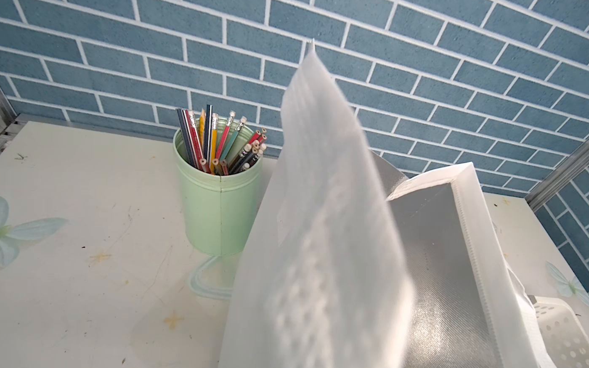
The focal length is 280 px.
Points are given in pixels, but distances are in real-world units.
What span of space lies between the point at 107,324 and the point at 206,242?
0.144m

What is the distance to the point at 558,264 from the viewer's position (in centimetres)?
57.6

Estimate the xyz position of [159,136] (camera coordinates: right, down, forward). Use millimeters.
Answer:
(-263, -82, 615)

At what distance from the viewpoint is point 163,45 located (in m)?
0.512

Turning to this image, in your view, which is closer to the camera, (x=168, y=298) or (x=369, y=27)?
(x=168, y=298)

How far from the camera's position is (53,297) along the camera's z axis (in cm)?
36.6

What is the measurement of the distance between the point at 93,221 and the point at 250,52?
342mm

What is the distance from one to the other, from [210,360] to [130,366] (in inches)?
3.37

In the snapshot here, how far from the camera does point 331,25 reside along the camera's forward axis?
1.590 feet

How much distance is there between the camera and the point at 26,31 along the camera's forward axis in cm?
50.6

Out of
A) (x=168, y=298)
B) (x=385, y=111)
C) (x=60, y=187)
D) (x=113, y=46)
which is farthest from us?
(x=385, y=111)

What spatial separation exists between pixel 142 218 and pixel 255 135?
0.755ft

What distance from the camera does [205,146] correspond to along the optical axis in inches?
15.42

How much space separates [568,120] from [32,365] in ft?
3.226

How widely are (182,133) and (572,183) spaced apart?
89.4 cm

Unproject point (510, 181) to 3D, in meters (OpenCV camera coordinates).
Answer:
(0.580, -0.006, 0.702)

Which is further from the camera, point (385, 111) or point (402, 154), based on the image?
point (402, 154)

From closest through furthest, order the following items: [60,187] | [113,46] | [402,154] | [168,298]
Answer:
[168,298]
[60,187]
[113,46]
[402,154]

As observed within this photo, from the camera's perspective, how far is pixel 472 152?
64.0cm

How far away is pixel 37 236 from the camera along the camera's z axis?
0.417m

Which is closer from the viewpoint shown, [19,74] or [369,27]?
[369,27]

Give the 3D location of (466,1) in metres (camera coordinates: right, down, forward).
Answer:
(0.273, -0.264, 0.457)

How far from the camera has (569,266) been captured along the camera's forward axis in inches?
24.26
